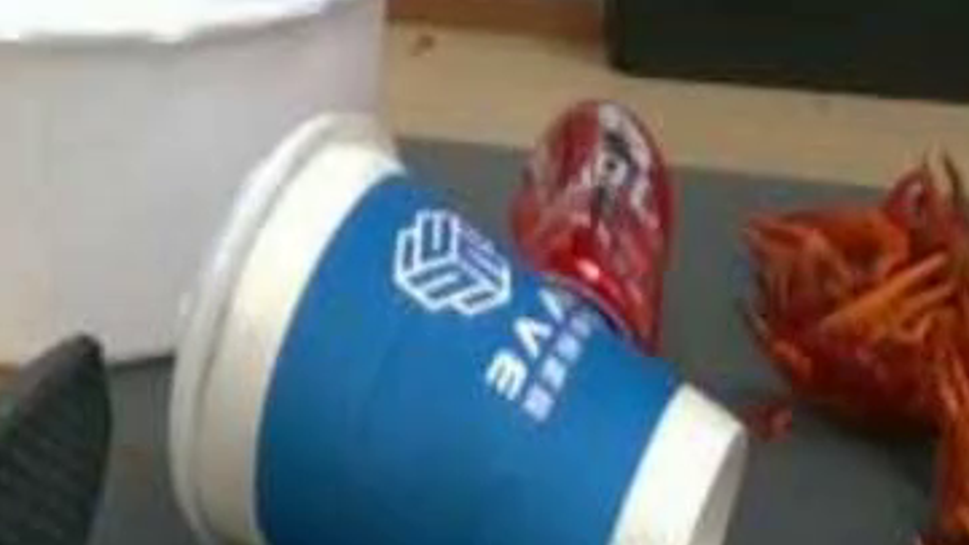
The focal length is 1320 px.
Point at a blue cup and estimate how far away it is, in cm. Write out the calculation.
Position in the image: (454, 425)
Endpoints: (192, 292), (725, 533)
Apparent size = √((725 - 192)² + (533 - 292)²) = 585 px
Actual size ≈ 13.0 cm
Distance = focal length × actual size / apparent size = 1320 × 13.0 / 585 = 29.3 cm
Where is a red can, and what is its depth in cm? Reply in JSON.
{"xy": [597, 210], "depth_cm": 37.3}
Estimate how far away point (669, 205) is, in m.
0.431
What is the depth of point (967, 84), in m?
0.736
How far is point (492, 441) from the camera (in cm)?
28.0
